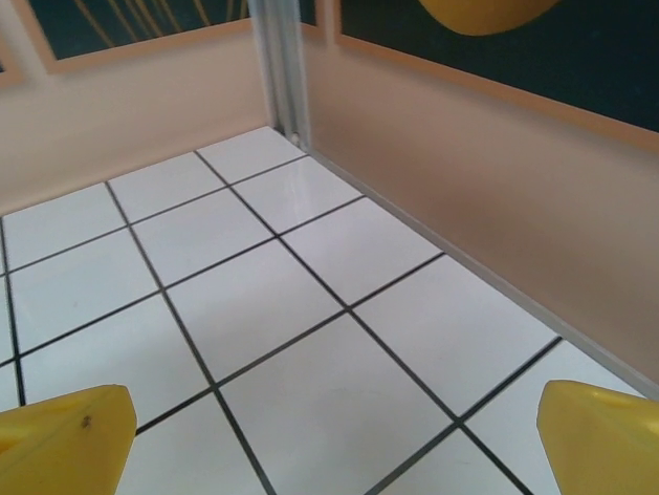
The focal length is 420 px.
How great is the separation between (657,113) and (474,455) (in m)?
0.204

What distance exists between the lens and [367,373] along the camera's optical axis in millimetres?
247

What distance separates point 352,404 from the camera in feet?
0.764

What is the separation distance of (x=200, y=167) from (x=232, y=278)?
0.181 m

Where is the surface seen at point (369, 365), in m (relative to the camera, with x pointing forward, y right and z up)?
(0.252, 0.024, -0.072)

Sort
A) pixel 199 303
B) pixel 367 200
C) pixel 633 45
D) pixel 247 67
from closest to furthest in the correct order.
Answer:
pixel 633 45 → pixel 199 303 → pixel 367 200 → pixel 247 67

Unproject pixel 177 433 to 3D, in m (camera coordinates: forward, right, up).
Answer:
(0.226, -0.084, -0.103)

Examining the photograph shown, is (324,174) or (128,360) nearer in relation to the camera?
(128,360)

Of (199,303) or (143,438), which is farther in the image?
(199,303)

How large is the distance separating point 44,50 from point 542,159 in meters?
0.441

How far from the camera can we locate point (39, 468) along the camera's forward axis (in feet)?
0.212

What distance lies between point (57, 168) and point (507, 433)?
476 millimetres

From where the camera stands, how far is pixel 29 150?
413mm

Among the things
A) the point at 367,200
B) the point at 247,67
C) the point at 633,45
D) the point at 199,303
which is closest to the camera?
the point at 633,45

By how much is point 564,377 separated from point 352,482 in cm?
13.6

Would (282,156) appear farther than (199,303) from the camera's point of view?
Yes

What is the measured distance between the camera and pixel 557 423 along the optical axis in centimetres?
8.6

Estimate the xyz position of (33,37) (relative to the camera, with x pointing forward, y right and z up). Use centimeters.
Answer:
(37.4, -27.0, 19.1)

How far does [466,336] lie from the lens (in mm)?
263

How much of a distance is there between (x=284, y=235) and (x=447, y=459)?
0.210 m

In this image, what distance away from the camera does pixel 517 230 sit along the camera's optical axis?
317 millimetres

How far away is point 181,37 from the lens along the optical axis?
44.3 centimetres

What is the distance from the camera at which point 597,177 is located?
0.256m
